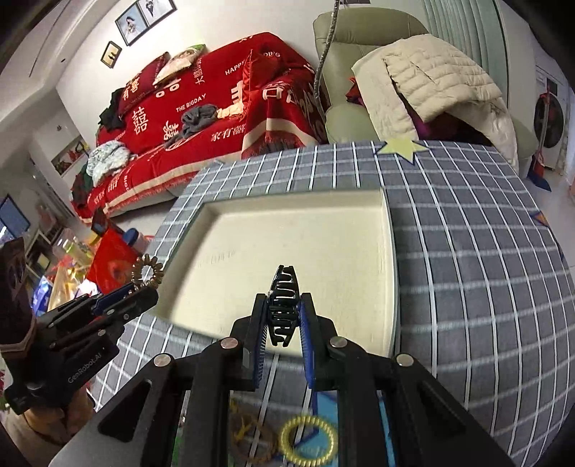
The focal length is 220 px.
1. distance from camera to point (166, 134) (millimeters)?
1523 millimeters
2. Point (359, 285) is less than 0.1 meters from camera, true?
no
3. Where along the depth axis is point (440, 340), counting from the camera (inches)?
6.3 inches
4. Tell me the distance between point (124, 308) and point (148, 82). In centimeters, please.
204.2 centimeters
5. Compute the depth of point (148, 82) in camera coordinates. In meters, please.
1.218 meters
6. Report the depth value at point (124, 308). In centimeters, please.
14.0 centimeters
